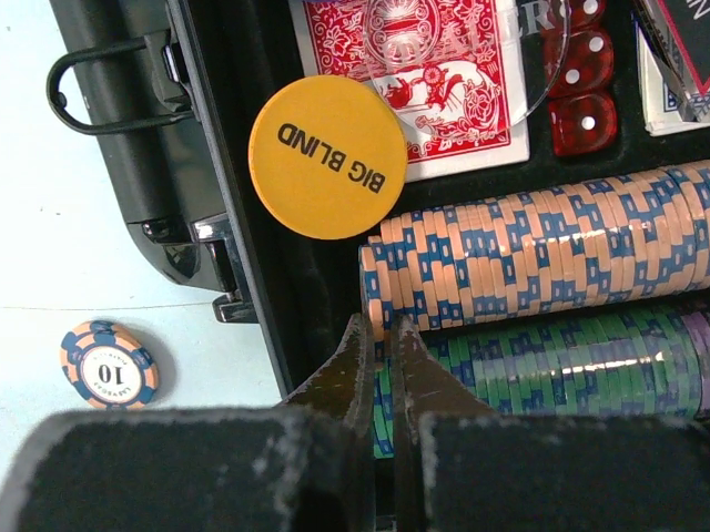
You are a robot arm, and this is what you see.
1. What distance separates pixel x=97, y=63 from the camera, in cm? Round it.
16
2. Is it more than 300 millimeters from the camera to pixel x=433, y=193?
No
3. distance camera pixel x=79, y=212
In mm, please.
202
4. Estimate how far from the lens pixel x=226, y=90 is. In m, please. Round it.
0.13
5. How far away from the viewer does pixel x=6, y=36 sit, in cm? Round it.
19
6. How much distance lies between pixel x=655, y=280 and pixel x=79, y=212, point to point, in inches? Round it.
8
